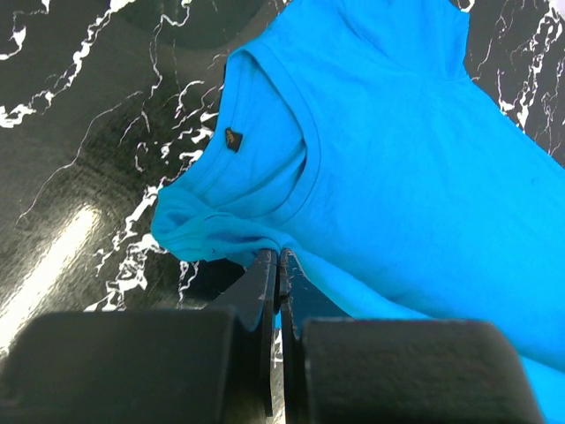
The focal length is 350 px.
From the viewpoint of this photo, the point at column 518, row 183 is 41.9 cm away.
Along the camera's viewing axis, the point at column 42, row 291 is 23.8 cm out.
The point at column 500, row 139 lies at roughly 41.1 cm from the camera.
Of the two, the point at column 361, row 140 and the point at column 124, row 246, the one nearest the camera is the point at column 124, row 246.
